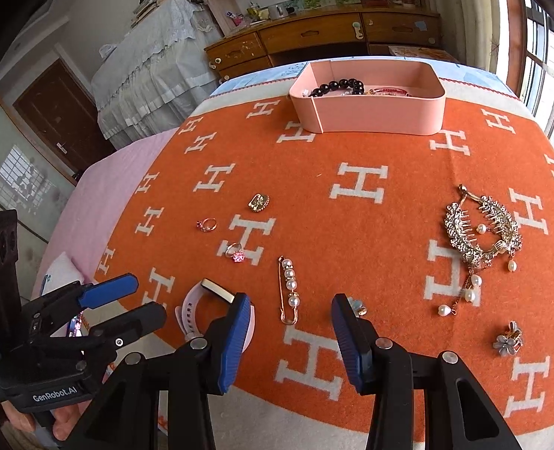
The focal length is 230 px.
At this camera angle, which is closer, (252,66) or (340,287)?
(340,287)

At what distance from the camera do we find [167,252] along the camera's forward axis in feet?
0.774

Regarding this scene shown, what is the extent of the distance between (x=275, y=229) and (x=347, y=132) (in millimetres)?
138

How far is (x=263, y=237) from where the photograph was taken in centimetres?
19.6

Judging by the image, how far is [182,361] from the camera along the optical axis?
6.4 centimetres

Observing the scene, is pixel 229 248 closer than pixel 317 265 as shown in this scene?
No

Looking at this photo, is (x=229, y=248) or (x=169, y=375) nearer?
(x=169, y=375)

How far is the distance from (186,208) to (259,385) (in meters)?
0.210

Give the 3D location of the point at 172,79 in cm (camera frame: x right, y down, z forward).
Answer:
(-64.4, -90.2, 108.8)

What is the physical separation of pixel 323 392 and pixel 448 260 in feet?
0.408

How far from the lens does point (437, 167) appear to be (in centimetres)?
16.8

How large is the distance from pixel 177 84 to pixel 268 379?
1.515 m

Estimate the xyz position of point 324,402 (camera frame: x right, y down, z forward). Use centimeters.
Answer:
(2.9, 11.2, 11.1)

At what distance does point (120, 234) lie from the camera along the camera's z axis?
1.014 feet

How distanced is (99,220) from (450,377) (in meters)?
0.981

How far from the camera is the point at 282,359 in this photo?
0.136m

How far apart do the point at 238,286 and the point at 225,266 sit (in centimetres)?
2.5

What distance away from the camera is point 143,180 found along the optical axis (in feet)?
1.216

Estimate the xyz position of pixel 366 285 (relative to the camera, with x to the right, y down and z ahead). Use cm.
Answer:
(6.1, 4.1, 14.3)

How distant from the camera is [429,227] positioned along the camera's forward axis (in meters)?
0.145

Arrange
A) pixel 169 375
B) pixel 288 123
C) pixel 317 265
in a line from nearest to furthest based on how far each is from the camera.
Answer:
pixel 169 375 < pixel 317 265 < pixel 288 123

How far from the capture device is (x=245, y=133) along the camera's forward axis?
30.4cm

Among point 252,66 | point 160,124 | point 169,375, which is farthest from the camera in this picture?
point 160,124
